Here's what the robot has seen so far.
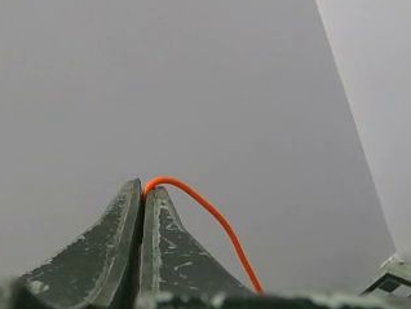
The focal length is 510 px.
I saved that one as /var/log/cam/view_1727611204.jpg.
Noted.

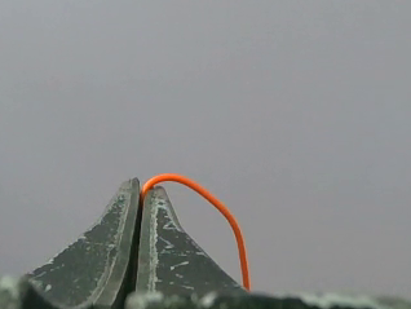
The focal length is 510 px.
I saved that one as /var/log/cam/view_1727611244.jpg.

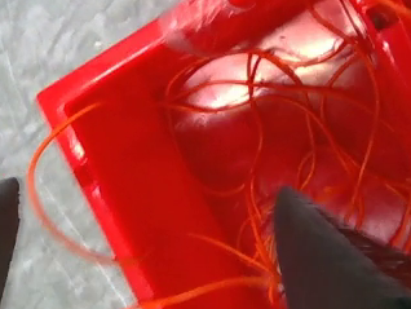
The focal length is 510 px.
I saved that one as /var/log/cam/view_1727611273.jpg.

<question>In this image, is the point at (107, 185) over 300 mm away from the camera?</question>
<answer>Nope</answer>
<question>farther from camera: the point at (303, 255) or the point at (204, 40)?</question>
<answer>The point at (204, 40)</answer>
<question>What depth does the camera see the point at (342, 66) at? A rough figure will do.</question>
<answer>224 mm</answer>
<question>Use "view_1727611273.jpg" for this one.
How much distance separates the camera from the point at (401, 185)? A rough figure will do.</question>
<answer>226 mm</answer>
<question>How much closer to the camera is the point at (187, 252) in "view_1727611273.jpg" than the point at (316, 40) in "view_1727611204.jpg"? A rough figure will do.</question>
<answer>842 mm</answer>
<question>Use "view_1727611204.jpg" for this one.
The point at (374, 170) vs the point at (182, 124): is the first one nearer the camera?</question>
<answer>Nope</answer>
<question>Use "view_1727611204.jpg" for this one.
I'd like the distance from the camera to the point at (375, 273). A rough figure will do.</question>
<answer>1213 mm</answer>
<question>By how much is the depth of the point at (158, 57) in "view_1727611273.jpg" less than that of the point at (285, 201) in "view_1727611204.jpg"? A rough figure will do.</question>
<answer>858 mm</answer>
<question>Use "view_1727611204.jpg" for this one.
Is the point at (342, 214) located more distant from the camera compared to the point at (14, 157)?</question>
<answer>Yep</answer>
